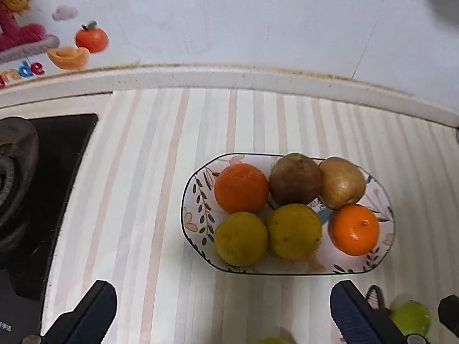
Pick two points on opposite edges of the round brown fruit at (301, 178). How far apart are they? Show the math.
True size ~ 6.3 cm
Endpoints: (268, 180), (321, 177)
Apparent size = sqrt((321 - 268)**2 + (180 - 177)**2) = 53 px
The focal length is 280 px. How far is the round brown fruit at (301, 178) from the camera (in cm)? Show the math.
Depth = focal length * true size / apparent size = 280 * 6.3 / 53 = 33.3 cm
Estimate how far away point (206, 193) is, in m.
0.35
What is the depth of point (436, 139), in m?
0.43
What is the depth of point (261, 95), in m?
0.45
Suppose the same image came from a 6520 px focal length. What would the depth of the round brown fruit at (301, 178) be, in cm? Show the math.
Depth = focal length * true size / apparent size = 6520 * 6.3 / 53 = 775.0 cm
